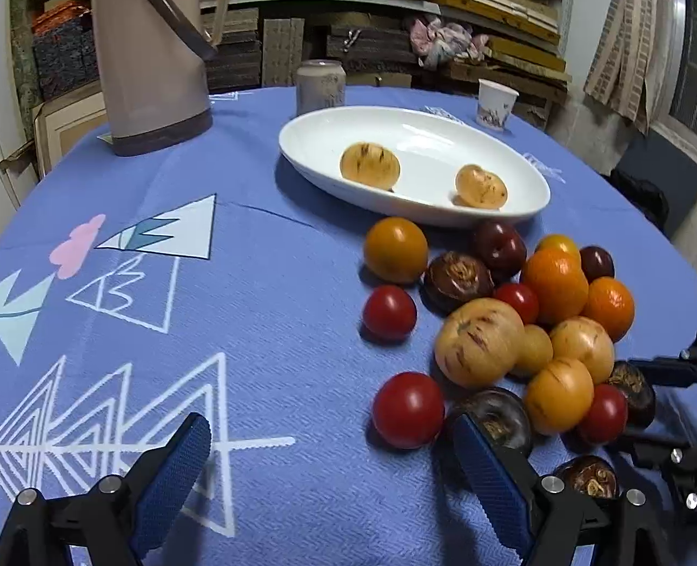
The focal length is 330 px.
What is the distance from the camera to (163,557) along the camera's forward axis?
3.18 inches

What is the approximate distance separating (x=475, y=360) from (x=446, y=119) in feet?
1.156

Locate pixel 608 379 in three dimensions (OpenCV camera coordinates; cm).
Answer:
(15.1, 4.9, 14.2)

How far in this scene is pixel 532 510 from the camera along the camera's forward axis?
0.057 metres

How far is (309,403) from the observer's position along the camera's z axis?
5.56 inches

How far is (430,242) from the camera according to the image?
23.4 cm

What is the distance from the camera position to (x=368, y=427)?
0.444 ft

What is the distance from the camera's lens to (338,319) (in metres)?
0.178

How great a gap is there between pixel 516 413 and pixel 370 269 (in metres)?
0.123

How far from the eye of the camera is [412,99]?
583mm

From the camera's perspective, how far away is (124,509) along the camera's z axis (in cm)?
5.2

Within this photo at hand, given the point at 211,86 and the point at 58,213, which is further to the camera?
the point at 211,86

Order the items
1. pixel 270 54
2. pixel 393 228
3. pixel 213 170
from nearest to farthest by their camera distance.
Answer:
pixel 393 228 → pixel 213 170 → pixel 270 54

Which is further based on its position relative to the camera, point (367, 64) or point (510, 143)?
point (367, 64)

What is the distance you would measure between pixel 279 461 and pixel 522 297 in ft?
0.489

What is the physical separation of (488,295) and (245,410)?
142 millimetres

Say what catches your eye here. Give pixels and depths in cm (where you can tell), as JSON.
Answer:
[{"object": "can", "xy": [321, 87], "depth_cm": 37.4}, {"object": "white oval dish", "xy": [440, 135], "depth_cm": 37.7}, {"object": "beige thermos jug", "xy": [151, 54]}, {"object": "paper cup", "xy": [497, 104], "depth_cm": 47.4}, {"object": "red tomato", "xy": [409, 410], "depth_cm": 11.7}]

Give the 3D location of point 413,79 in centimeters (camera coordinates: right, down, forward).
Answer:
(30.1, -94.0, 129.8)
